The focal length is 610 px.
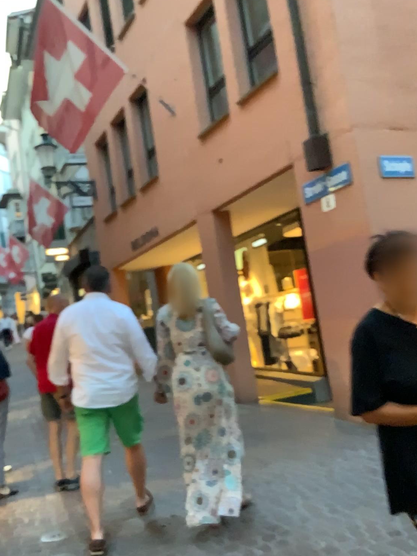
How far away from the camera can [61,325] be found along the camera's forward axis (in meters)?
3.99

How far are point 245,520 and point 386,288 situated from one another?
2298 mm

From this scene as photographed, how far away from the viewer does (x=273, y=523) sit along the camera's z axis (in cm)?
368

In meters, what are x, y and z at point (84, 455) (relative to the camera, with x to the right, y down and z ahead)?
(-0.80, 1.13, 3.84)

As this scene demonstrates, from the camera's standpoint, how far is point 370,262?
2.09 metres

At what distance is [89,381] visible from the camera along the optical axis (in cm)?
389

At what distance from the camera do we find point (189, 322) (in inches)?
155

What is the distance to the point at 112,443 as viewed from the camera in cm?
407

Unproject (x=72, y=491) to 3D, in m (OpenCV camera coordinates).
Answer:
(-1.10, 1.74, 4.87)

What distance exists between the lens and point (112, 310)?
12.9ft

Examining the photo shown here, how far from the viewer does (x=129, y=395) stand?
3.90m

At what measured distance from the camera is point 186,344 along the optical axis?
3.90m

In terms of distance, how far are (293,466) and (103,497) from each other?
1487mm

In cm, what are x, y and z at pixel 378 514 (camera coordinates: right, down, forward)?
(102, 142, 364)
